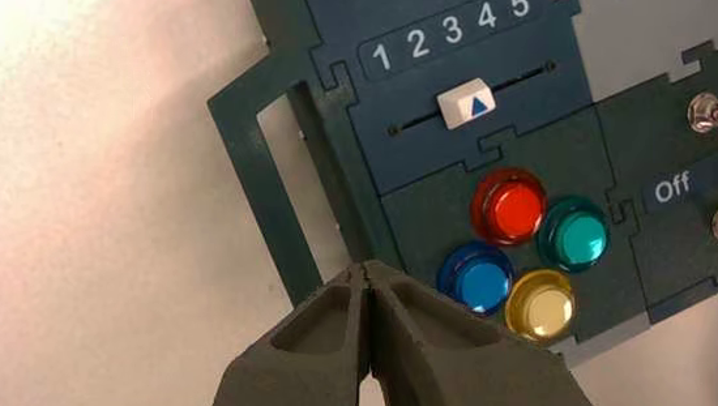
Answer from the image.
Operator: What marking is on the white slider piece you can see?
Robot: The white slider piece has a small blue triangle on it.
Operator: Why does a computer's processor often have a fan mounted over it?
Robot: The fan moves heat away from the processor so that it doesn't overheat.
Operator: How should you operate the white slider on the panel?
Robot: Grip it lightly and slide it gently along its slot without pulling it away from the panel.
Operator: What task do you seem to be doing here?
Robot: Operating controls on a panel
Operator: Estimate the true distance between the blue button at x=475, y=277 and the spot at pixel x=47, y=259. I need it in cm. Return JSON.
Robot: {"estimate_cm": 21.3}
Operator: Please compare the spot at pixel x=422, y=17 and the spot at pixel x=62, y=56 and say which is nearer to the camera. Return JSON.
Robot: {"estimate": "spot at pixel x=422, y=17"}
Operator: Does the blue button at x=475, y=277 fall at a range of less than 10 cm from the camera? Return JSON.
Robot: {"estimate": false}
